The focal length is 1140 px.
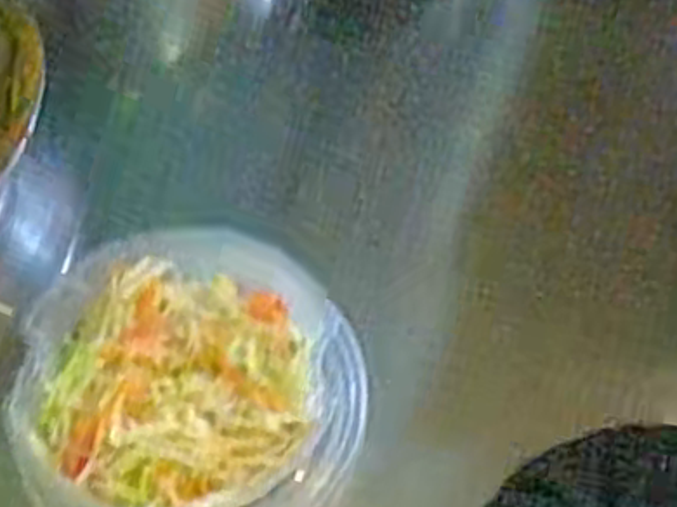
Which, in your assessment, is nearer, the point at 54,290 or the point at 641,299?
the point at 54,290

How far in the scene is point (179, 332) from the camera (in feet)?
1.915

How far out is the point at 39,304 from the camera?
0.586 metres

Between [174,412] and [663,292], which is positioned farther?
[663,292]

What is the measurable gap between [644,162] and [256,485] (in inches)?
15.89

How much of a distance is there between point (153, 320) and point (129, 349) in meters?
0.019

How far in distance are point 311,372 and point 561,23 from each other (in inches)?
14.58

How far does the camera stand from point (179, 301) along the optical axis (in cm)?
59.6

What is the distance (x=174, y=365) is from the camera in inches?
22.46

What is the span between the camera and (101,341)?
1.909ft

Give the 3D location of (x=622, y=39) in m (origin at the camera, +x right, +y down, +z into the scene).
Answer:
(0.197, -0.149, 0.780)

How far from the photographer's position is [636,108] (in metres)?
0.789

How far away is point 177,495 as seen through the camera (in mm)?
533

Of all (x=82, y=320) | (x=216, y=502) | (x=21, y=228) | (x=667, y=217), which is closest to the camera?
(x=216, y=502)

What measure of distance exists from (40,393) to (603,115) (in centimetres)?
44.6

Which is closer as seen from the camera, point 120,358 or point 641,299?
point 120,358

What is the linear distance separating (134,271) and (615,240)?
1.276 feet

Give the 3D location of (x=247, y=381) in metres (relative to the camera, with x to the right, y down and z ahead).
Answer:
(-0.045, 0.063, 0.568)

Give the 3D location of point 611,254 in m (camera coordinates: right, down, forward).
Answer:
(0.204, 0.001, 0.839)

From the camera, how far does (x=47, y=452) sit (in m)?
0.542

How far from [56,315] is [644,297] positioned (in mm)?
444

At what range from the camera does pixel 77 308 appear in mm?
591

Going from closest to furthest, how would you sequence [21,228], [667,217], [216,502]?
1. [216,502]
2. [21,228]
3. [667,217]
